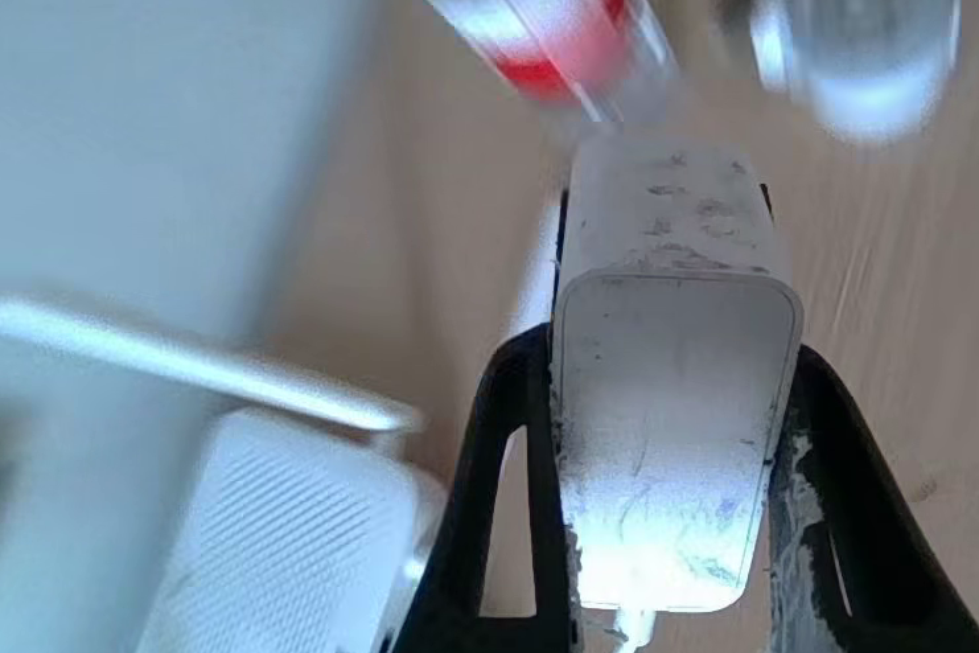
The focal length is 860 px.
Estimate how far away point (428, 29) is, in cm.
43.9
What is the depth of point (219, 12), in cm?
41.2
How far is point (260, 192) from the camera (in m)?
0.454
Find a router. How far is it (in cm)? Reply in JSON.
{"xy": [264, 623], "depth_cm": 37.5}
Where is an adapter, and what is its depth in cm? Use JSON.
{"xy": [671, 439], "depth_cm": 11.5}
